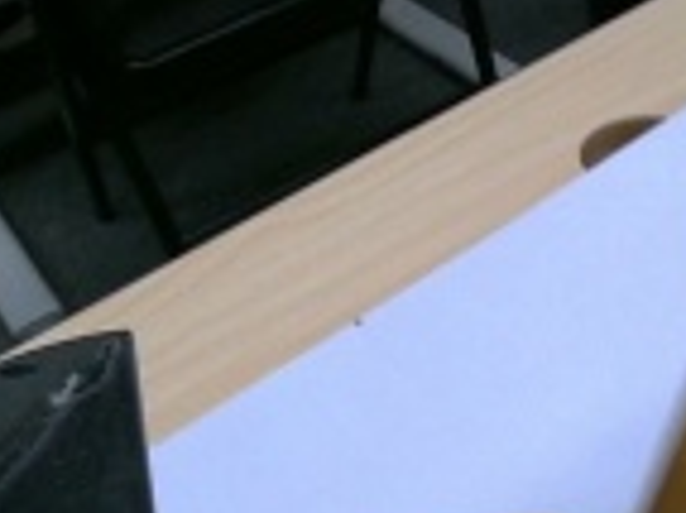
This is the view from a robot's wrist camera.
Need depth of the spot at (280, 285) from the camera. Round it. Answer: Somewhere near 0.39 metres.
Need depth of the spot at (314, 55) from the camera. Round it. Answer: Somewhere near 1.74 metres.
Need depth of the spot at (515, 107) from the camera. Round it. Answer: Somewhere near 0.45 metres.
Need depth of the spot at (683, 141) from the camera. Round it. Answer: Somewhere near 0.37 metres.
